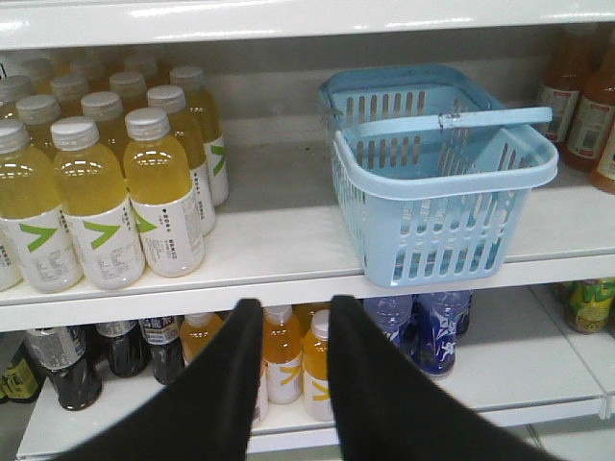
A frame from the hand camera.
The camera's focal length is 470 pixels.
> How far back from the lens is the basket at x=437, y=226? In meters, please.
0.468 meters
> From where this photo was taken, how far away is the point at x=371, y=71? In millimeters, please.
619 millimeters
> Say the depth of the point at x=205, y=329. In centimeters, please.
63.9 centimeters
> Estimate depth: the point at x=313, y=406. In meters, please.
0.694 meters
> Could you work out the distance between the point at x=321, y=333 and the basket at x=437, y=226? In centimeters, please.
24.2 centimeters
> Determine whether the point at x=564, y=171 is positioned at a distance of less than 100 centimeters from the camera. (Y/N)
Y
